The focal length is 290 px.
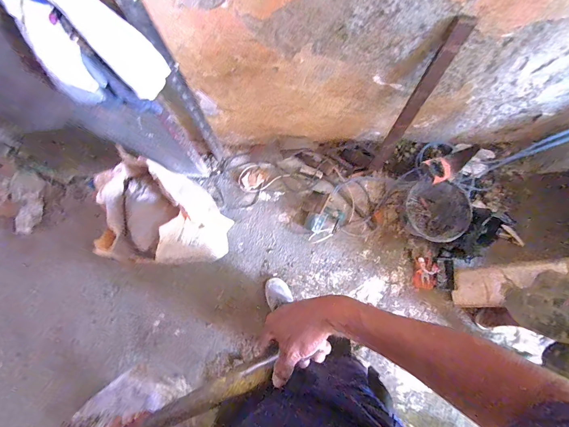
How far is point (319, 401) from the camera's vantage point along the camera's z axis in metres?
0.41

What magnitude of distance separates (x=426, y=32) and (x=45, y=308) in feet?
6.09

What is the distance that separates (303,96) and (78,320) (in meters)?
1.40

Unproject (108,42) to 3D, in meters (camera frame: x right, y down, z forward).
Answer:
(-0.406, -0.394, 0.677)

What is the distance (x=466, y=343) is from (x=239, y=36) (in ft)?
2.81

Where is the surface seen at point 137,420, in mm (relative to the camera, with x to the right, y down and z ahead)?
(-274, 385, 548)

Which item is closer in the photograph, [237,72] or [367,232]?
[237,72]

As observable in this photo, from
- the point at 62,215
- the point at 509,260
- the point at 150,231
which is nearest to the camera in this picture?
the point at 150,231

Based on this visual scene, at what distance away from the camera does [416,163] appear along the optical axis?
4.759ft

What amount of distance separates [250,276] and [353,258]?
495 mm

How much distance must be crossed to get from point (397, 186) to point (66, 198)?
1.61m

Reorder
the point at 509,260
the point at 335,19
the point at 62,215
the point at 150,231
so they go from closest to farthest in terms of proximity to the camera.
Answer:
the point at 335,19
the point at 150,231
the point at 509,260
the point at 62,215

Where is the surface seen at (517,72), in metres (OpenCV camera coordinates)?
(0.743, -0.449, 0.938)

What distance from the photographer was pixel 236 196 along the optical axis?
4.697ft

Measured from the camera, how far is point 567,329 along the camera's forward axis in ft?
3.01

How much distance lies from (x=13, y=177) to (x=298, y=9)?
1.44m

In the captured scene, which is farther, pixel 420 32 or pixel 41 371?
pixel 41 371

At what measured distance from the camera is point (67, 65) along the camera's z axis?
66.0cm

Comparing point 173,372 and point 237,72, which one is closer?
point 237,72

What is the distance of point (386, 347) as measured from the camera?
0.34 m

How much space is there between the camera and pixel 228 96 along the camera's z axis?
108.6cm

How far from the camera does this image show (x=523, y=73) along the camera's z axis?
941 mm

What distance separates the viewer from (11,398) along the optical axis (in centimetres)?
128.4
